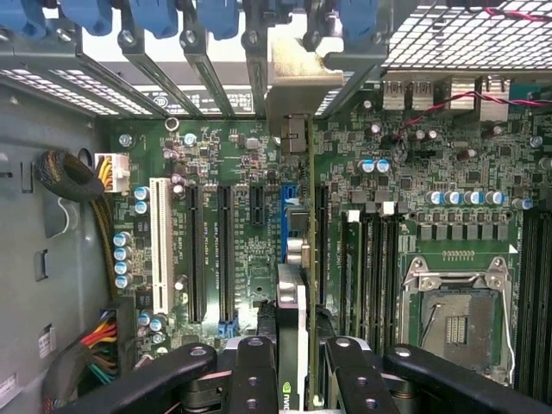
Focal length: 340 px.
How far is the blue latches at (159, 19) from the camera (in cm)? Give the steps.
True size ≈ 1.2 cm
Edges: (134, 19), (177, 19)
Size in the image = 177 - 134 = 43 px
Distance = focal length * true size / size in the image = 340 * 1.2 / 43 = 9.5 cm
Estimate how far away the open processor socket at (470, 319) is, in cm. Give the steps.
True size ≈ 7.2 cm
Edges: (401, 319), (510, 319)
Size in the image = 510 - 401 = 109 px
Distance = focal length * true size / size in the image = 340 * 7.2 / 109 = 22.5 cm
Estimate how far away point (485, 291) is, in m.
0.229
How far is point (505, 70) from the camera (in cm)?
18.6
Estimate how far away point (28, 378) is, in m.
0.154
